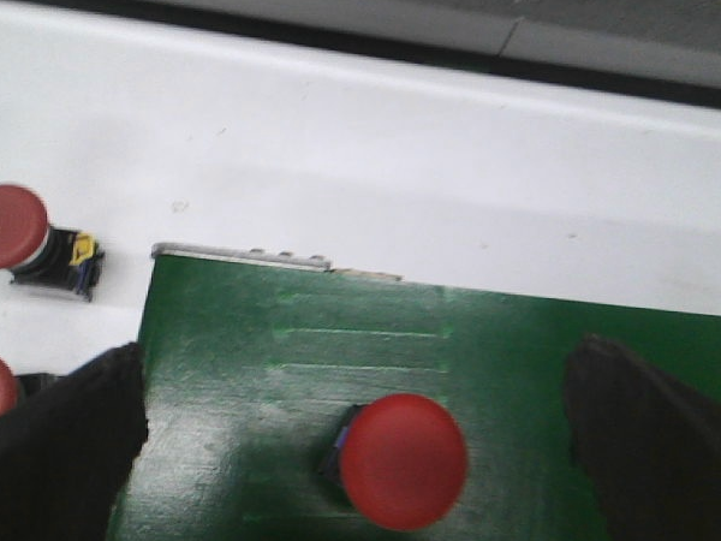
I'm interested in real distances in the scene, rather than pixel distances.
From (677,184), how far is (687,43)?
0.276 ft

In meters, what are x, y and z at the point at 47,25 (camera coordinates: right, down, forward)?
(-0.194, -0.151, 0.361)

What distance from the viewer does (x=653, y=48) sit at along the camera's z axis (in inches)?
13.81

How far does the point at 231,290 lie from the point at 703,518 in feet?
0.689

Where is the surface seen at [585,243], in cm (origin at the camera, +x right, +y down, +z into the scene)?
(13.3, -1.6, 35.1)

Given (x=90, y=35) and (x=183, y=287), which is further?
(x=90, y=35)

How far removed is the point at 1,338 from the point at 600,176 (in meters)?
0.350

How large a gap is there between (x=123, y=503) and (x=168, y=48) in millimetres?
266

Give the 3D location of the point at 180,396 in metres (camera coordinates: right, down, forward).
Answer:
(-0.073, 0.051, 0.243)

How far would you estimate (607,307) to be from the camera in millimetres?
268

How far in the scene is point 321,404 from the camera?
24.8 centimetres

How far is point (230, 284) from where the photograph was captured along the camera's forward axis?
0.841ft

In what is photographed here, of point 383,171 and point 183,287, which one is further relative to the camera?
point 383,171

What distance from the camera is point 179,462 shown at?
236 mm

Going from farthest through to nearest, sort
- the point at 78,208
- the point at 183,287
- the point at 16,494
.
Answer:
the point at 78,208 > the point at 183,287 > the point at 16,494

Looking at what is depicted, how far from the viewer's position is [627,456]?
0.085 metres

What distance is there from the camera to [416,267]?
0.336m

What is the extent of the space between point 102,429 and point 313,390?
6.52 inches

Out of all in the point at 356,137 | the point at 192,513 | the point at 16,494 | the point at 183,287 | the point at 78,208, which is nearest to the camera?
the point at 16,494

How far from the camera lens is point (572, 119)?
1.242ft

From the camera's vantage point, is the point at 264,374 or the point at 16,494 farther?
the point at 264,374

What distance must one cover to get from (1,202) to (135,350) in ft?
0.636

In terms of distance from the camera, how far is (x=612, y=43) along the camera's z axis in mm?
350
